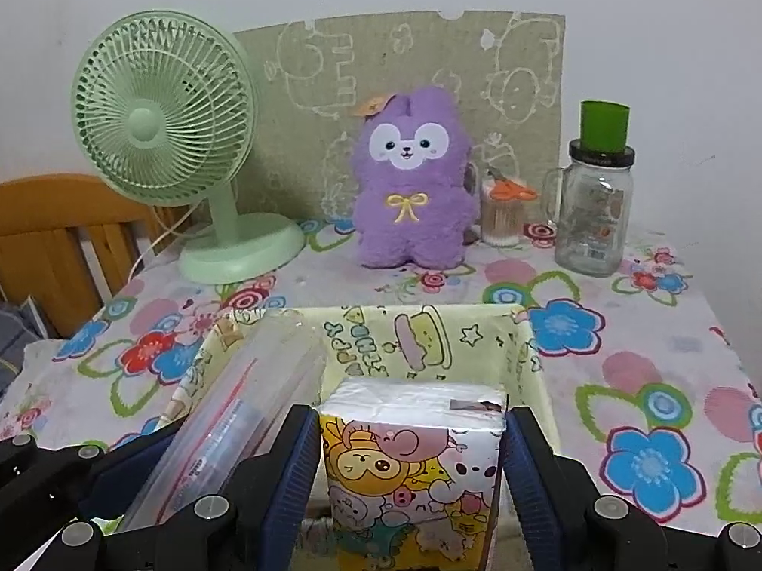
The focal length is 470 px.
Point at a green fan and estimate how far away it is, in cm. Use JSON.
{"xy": [164, 91], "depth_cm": 36.3}
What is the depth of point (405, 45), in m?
0.52
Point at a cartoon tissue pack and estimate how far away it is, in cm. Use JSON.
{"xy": [411, 452], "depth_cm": 11.6}
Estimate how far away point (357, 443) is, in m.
0.12
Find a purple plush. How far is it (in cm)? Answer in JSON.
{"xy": [415, 210], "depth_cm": 49.8}
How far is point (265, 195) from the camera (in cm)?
66.1
